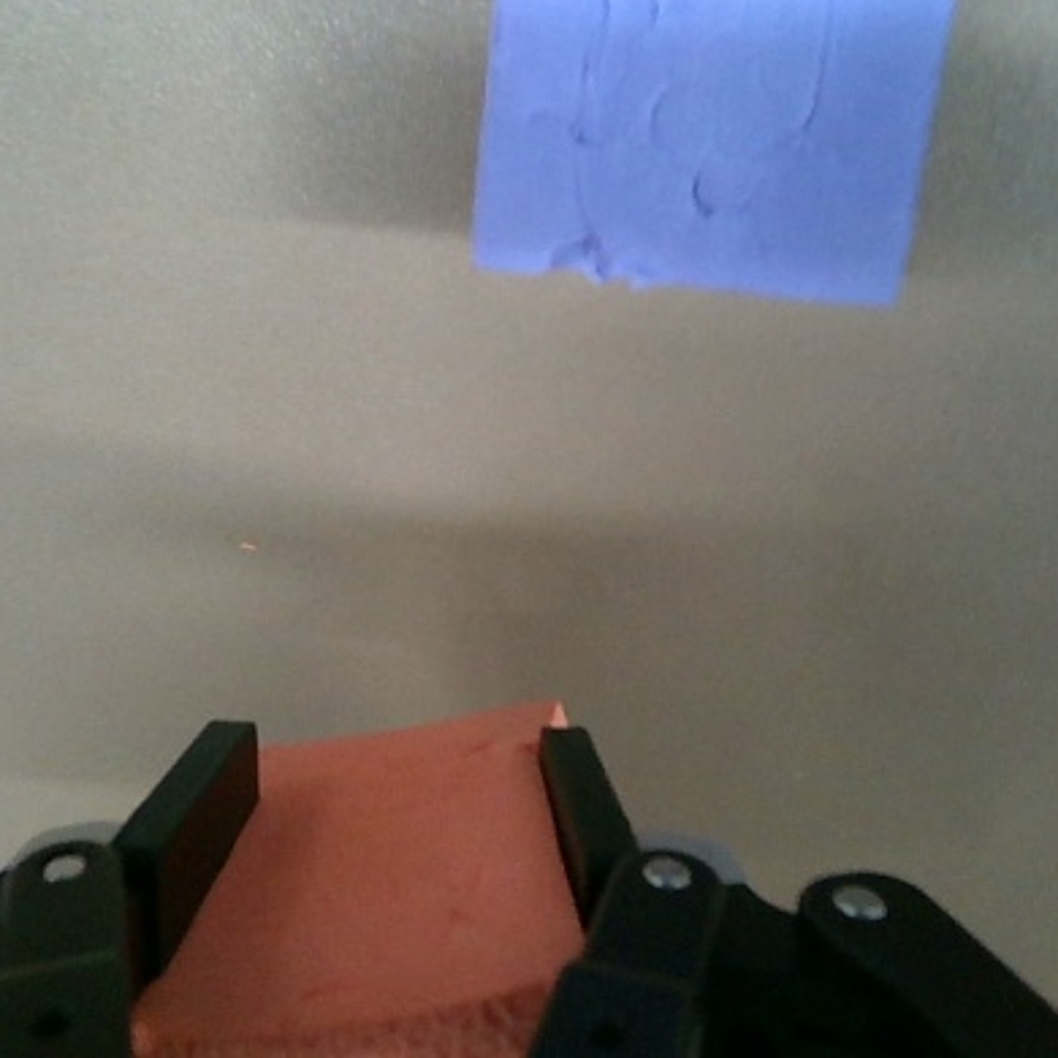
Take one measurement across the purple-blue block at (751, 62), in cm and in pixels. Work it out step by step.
Physical size: about 6.0 cm
Endpoints: (491, 43), (940, 76)
Apparent size = sqrt((940 - 491)^2 + (76 - 43)^2) = 450 px
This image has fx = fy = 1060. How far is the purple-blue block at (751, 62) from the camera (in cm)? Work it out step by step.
Distance from the camera = focal length * physical size / apparent size = 1060 * 6.0 / 450 = 14.1 cm
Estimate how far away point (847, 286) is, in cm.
14.8
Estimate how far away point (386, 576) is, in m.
0.234
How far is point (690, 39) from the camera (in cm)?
14.0
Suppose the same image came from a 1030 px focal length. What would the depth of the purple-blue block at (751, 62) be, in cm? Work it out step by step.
Distance from the camera = focal length * physical size / apparent size = 1030 * 6.0 / 450 = 13.7 cm
